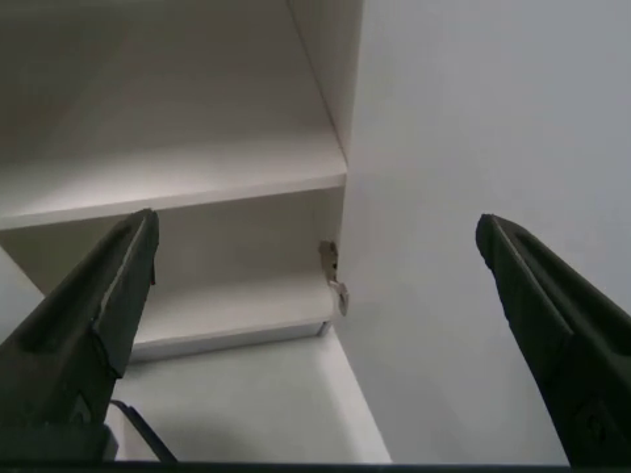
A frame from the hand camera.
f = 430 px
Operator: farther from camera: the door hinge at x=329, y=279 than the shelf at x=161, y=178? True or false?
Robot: true
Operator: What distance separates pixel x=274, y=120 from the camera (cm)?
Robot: Its depth is about 50.4 centimeters.
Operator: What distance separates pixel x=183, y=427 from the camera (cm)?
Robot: Close to 66.1 centimeters.
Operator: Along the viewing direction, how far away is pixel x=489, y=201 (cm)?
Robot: It's about 23.8 centimeters away.
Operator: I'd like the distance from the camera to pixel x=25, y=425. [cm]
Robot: The depth is 6.0 centimeters.
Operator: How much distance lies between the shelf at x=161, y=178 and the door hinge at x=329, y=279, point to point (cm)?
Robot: Around 27.4 centimeters.
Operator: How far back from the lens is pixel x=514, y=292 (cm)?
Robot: I'd estimate 11.0 centimeters.
